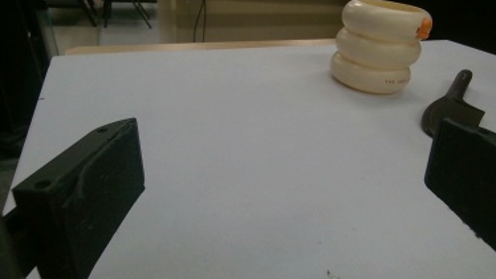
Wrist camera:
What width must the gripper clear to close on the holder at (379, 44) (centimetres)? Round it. about 10 cm
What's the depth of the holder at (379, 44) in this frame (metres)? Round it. about 0.33 m
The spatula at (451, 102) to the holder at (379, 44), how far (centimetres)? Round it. about 11 cm
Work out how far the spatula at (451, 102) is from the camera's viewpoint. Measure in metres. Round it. about 0.33 m
